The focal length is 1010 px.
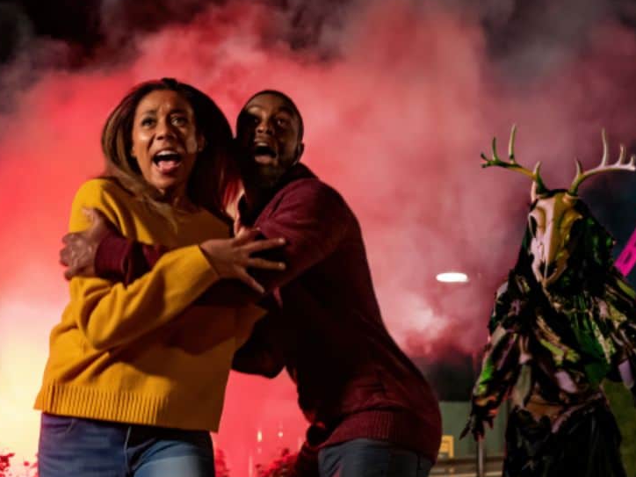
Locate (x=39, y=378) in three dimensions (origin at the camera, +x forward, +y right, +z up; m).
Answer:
(9.54, -2.66, -1.33)

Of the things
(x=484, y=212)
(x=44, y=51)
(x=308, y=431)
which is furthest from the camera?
(x=484, y=212)

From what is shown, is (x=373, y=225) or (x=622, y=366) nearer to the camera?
(x=622, y=366)

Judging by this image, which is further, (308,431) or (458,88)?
(458,88)

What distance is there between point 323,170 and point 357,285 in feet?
24.0

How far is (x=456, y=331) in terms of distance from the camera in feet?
34.8

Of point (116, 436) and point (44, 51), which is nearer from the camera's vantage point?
point (116, 436)

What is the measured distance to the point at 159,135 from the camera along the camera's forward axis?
203cm

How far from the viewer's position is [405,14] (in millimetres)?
9204

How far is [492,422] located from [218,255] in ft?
3.41

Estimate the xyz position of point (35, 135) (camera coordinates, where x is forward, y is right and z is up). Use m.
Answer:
(8.65, -2.44, 0.89)

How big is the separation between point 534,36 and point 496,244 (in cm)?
209

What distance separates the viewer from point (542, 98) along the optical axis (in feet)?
33.7

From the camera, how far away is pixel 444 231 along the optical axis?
1002 cm

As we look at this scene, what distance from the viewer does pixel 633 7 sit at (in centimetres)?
1067

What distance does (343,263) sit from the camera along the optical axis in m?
2.14

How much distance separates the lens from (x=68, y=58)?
859 cm

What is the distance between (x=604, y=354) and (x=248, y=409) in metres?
7.60

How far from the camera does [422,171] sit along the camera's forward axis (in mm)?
9768

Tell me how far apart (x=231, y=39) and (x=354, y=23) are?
43.6 inches

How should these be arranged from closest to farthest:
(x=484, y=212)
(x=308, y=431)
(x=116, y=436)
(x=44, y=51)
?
1. (x=116, y=436)
2. (x=308, y=431)
3. (x=44, y=51)
4. (x=484, y=212)

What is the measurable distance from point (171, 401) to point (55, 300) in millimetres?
7854

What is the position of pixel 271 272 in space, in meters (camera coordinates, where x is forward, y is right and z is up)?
(1.88, -0.09, -0.06)
